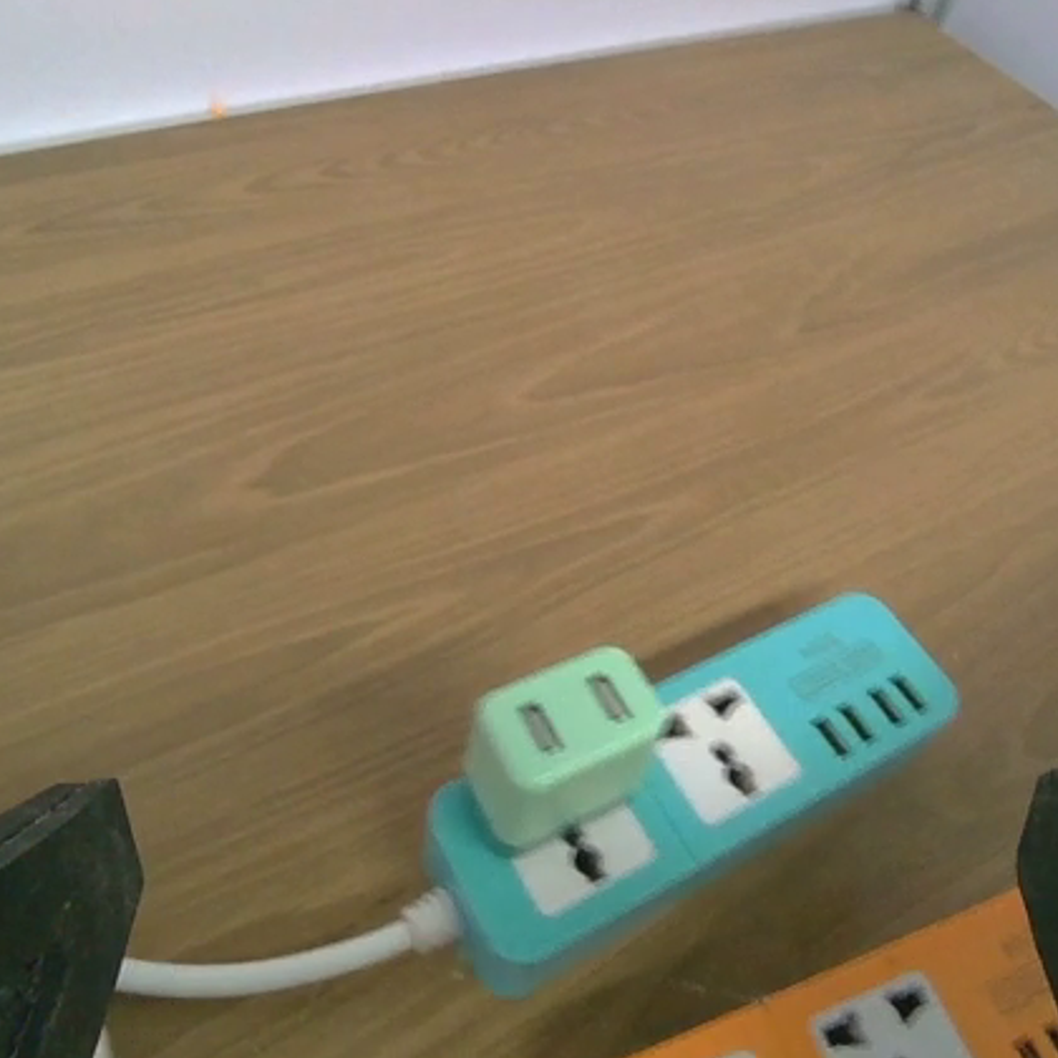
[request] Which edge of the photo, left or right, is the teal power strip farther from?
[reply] left
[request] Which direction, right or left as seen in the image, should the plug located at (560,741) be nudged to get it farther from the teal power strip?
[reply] left
